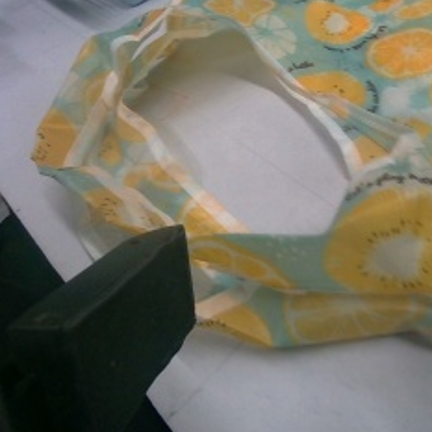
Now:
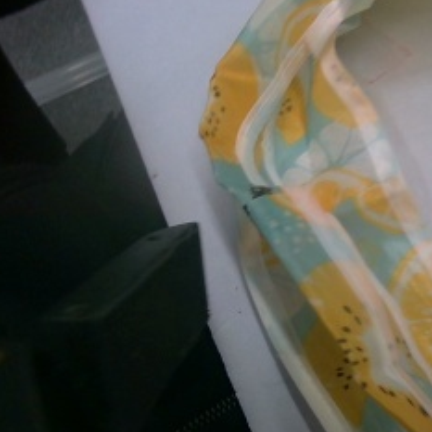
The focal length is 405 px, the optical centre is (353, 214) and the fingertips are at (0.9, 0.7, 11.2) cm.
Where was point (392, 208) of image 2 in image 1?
[170, 175]
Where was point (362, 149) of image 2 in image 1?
[147, 149]
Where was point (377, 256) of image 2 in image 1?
[168, 206]
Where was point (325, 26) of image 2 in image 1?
[110, 88]
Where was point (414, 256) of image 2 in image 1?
[191, 200]
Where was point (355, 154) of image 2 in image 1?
[144, 153]
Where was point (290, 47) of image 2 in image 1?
[92, 105]
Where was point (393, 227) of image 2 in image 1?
[176, 187]
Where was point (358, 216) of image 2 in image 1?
[151, 186]
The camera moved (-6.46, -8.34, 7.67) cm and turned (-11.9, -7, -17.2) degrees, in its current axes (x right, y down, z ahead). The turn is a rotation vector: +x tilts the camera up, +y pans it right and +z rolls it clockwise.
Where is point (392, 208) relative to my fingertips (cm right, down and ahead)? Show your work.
In image 1: (170, 175)
Lens distortion: small
Corrected for the turn = (170, 175) rotated by (11.9, 7, 17.2) degrees = (250, 45)
Parallax in y = 45 - 208 = -163 px
Pixels from centre = 45 - 214 = -169 px
Depth = (focal length * move down - pixels from centre * move ahead) / parallax = (405 * (-8.34) - (-169) * 7.67) / (-163) = (-3377.7 - (-1296.23)) / (-163) = -2081.47 / (-163) = 12.8 cm
Right of the camera = (x - centre x) * depth / focal length = (392 - 353) * 12.8 / 405 = 1.2 cm
Down from the camera = (y - centre y) * depth / focal length = (208 - 214) * 12.8 / 405 = -0.2 cm
From the fingertips = (right, down, depth) - fingertips = (1.2, -0.2, 12.8) - (0.9, 0.7, 11.2) = (0.3, -0.9, 1.6) cm
If I closed now, would that point be between the fingertips? no
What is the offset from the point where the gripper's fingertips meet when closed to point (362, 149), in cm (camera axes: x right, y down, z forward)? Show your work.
In image 1: (147, 149)
Lens distortion: small
Corrected for the turn = (147, 149) rotated by (11.9, 7, 17.2) degrees = (234, 12)
Parallax in y = 12 - 149 = -137 px
Pixels from centre = 12 - 214 = -202 px
Depth = (focal length * move down - pixels from centre * move ahead) / parallax = (405 * (-8.34) - (-202) * 7.67) / (-137) = (-3377.7 - (-1549.34)) / (-137) = -1828.36 / (-137) = 13.3 cm
Right of the camera = (x - centre x) * depth / focal length = (362 - 353) * 13.3 / 405 = 0.3 cm
Down from the camera = (y - centre y) * depth / focal length = (149 - 214) * 13.3 / 405 = -2.1 cm
From the fingertips = (right, down, depth) - fingertips = (0.3, -2.1, 13.3) - (0.9, 0.7, 11.2) = (-0.6, -2.8, 2.1) cm
If I closed now, would that point be between the fingertips? no
